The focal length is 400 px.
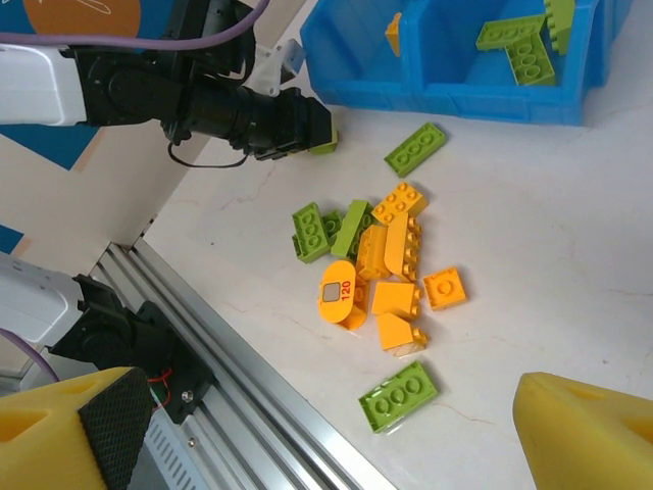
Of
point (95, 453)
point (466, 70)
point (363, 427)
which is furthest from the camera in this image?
point (466, 70)

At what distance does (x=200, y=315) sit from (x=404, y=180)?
315 millimetres

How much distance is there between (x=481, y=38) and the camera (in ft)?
1.448

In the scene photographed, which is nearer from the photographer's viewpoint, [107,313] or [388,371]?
[388,371]

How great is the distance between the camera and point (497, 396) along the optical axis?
306 millimetres

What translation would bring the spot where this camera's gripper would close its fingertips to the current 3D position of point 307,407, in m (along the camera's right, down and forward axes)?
(-0.018, 0.125, 0.297)

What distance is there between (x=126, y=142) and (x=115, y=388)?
2.338 feet

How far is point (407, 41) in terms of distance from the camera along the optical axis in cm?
38.2

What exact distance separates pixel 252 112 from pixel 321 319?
8.82 inches

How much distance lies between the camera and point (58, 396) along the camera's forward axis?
0.245ft

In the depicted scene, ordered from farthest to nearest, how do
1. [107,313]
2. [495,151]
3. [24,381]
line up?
[24,381] → [107,313] → [495,151]

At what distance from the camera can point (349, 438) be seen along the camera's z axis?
354 millimetres

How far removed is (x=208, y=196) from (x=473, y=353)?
0.462 m

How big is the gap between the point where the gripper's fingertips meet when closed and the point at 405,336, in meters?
0.250

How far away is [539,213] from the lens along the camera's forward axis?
34.6 centimetres

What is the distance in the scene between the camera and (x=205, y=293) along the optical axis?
1.770 ft

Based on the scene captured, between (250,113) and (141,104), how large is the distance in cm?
10.9

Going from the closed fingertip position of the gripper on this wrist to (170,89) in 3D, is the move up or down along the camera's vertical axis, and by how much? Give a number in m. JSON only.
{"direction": "up", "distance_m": 0.166}

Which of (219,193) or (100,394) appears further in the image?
(219,193)

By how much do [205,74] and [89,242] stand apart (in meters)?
0.492

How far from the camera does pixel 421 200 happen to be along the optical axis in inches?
15.74

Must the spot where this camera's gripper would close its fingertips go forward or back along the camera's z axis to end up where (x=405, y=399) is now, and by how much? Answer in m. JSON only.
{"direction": "forward", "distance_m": 0.239}

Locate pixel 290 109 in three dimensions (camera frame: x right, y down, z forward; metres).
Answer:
(-0.037, -0.145, 0.429)

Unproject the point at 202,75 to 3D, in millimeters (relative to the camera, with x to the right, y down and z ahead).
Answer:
(-111, -154, 362)

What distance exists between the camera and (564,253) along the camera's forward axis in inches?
12.67

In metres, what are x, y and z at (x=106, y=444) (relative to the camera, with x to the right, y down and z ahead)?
(-0.043, 0.039, 0.078)

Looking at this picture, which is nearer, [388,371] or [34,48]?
[34,48]
